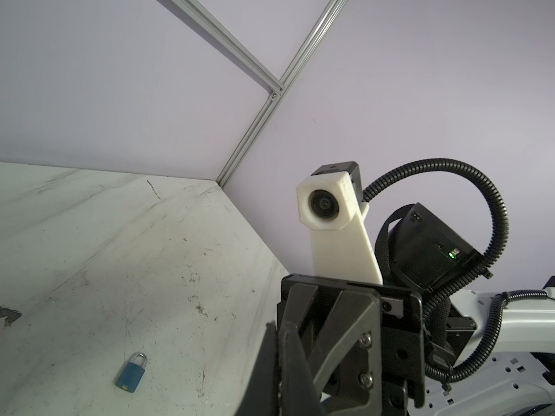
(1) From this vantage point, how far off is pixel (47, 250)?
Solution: 36.0 cm
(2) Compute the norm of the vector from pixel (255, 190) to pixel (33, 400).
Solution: 68.6 cm
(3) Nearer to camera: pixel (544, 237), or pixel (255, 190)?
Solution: Pixel (544, 237)
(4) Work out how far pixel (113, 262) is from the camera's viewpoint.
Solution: 41.2 cm
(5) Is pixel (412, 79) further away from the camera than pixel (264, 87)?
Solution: No
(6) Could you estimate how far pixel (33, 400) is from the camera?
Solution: 25.3 cm
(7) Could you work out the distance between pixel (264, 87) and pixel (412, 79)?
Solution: 43.5 cm
